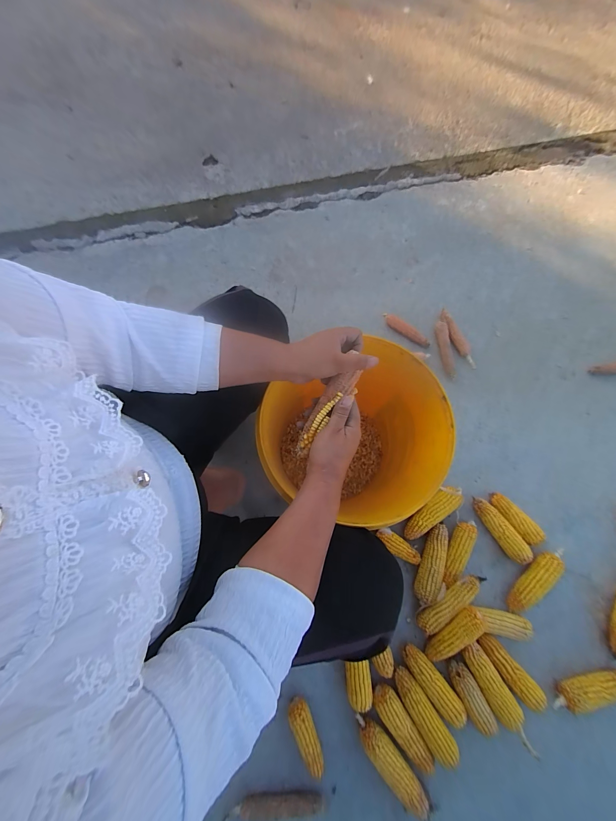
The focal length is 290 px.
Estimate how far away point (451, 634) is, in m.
0.610
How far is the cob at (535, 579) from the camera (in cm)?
70.1
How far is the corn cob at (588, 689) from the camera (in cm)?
65.0
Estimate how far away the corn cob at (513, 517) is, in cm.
73.2
